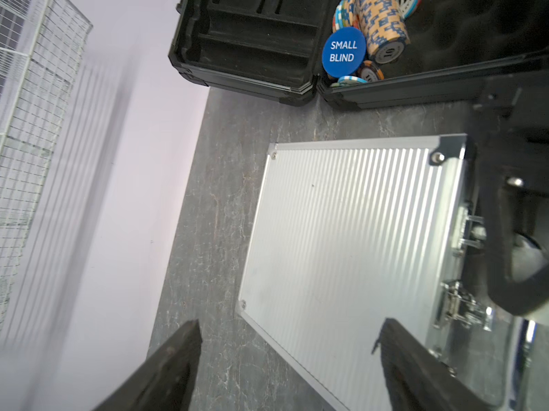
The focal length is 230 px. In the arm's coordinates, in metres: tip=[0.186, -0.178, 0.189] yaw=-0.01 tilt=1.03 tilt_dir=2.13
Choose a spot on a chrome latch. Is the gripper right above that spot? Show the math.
Chrome latch: pixel (461, 309)
Where the gripper would land: (387, 312)
Error right in the image ≈ 0.047 m
Error up in the image ≈ 0.003 m
Image right, in the arm's axes = (cos(yaw), sin(yaw)) = (cos(-0.01), sin(-0.01)) = (1.000, -0.010)
Image up, in the arm's axes = (-sin(yaw), cos(yaw)) = (0.010, 1.000)
Move = error right × image right + error up × image up = 0.047 × (1.000, -0.010) + 0.003 × (0.010, 1.000) = (0.047, 0.003) m
New position = tip + move = (0.186, -0.178) + (0.047, 0.003) = (0.233, -0.175) m
Length of the move = √(0.047² + 0.003²) = 0.047 m
Lined up (within 0.02 m)? 0.047 ≥ 0.02, so no
